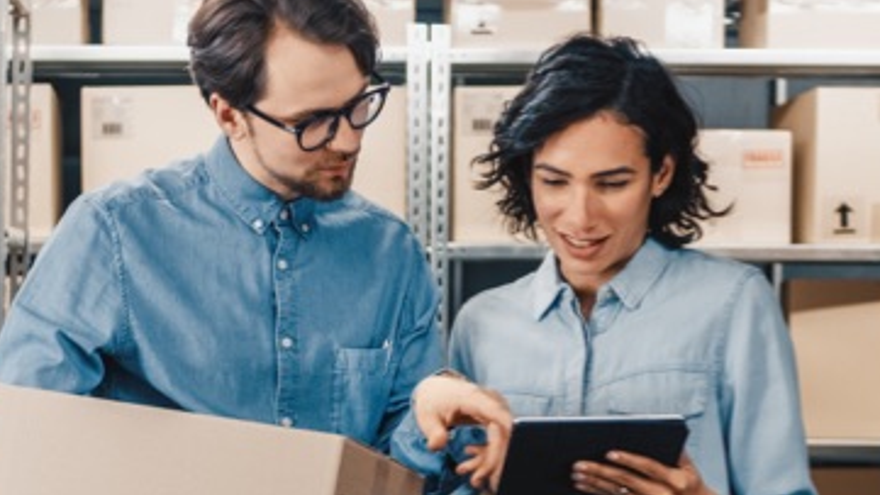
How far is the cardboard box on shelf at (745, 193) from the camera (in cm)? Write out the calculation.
Edges: (744, 129), (744, 248)
Real size: about 24.9 cm
Size in pixels = 248 - 129 = 119 px
Focal length: about 1700 px
Depth = focal length * real size / size in pixels = 1700 * 24.9 / 119 = 355.7 cm
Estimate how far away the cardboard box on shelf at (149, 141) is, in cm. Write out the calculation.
Edges: (81, 135), (218, 135)
Real size: about 28.5 cm
Size in pixels = 218 - 81 = 137 px
Depth = focal length * real size / size in pixels = 1700 * 28.5 / 137 = 353.6 cm
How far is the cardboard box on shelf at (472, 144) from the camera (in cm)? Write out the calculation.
Edges: (486, 87), (484, 244)
Real size: about 32.6 cm
Size in pixels = sqrt((486 - 484)^2 + (244 - 87)^2) = 157 px
Depth = focal length * real size / size in pixels = 1700 * 32.6 / 157 = 353.0 cm
